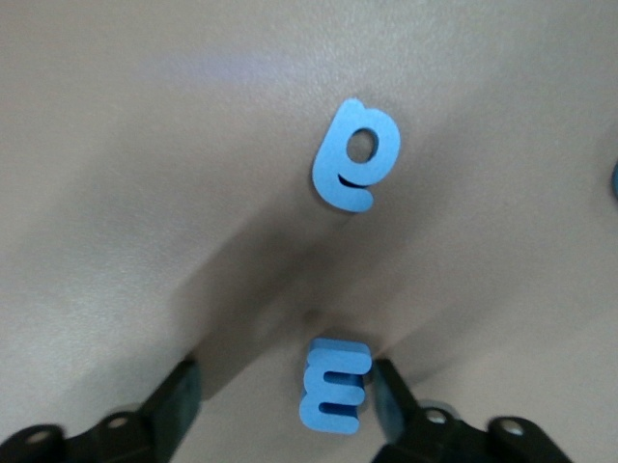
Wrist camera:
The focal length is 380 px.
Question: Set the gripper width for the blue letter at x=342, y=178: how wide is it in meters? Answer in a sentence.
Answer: The breadth of the blue letter at x=342, y=178 is about 0.023 metres.

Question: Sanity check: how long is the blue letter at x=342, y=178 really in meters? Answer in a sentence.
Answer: In the real world, the longest dimension of the blue letter at x=342, y=178 is about 0.033 metres.

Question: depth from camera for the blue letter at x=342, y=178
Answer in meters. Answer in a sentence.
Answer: The blue letter at x=342, y=178 sits 0.125 metres from the camera.

